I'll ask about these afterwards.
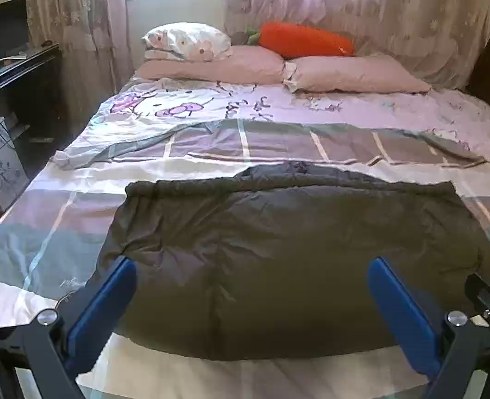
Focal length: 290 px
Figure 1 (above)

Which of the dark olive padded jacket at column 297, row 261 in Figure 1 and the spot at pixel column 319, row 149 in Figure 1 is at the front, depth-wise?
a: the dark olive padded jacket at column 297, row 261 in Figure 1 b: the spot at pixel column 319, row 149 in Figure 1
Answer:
a: the dark olive padded jacket at column 297, row 261 in Figure 1
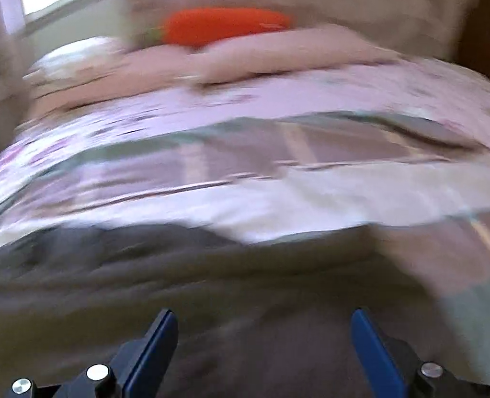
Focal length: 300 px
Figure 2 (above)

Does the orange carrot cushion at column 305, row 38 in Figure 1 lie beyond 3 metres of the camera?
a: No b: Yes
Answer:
a: No
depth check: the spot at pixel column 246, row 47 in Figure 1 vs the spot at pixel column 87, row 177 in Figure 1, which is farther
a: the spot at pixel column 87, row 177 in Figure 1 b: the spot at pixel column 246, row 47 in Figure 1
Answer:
b: the spot at pixel column 246, row 47 in Figure 1
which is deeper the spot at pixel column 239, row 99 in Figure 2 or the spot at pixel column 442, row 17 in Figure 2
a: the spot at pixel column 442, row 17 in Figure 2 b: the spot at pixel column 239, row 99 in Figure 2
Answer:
a: the spot at pixel column 442, row 17 in Figure 2
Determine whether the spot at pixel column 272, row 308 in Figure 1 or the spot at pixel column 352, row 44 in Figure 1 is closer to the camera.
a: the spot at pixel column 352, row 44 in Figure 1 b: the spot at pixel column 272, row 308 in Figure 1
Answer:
b: the spot at pixel column 272, row 308 in Figure 1
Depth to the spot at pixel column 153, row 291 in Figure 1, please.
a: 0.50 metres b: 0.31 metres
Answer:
b: 0.31 metres
